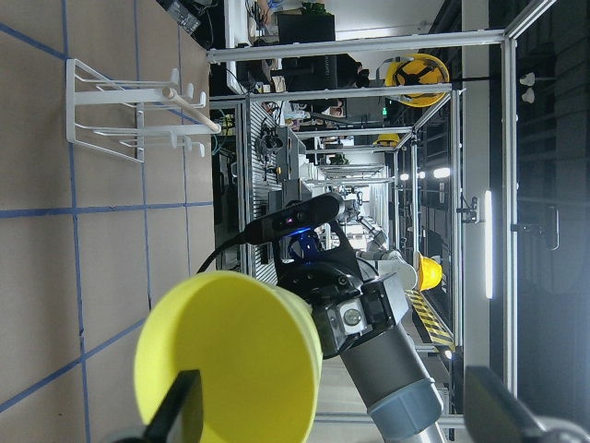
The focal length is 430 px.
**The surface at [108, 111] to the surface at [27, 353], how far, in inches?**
17.1 inches.

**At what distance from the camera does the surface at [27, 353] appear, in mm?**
571 millimetres.

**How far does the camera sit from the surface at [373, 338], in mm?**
334 millimetres.

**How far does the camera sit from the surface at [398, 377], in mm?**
365 millimetres.

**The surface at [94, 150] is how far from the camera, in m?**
0.736 metres.

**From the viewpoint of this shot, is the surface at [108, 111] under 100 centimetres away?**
Yes.

